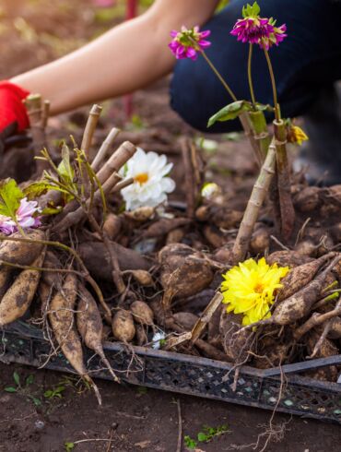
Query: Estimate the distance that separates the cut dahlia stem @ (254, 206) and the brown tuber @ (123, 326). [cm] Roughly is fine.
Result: Straight line: 26 centimeters.
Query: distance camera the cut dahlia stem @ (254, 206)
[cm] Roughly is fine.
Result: Around 151 centimeters.
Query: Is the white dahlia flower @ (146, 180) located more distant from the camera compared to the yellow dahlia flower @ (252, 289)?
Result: Yes
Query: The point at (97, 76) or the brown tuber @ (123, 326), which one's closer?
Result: The brown tuber @ (123, 326), it seems.
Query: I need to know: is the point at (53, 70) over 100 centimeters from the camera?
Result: Yes
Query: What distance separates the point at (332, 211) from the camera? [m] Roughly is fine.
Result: Depth: 1.67 meters.
